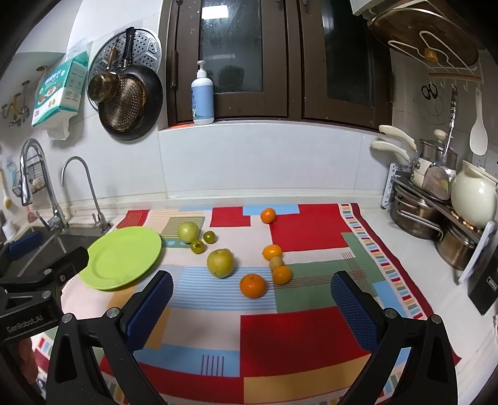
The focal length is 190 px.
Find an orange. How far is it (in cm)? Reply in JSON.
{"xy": [253, 287], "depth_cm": 28.2}
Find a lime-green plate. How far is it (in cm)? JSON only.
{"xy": [125, 253], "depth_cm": 37.2}
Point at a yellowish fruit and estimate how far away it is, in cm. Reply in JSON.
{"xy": [275, 262], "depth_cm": 34.0}
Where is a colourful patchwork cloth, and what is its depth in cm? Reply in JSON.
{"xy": [217, 346], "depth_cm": 21.5}
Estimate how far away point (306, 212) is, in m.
0.53
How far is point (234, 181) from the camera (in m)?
0.54
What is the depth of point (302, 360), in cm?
19.2
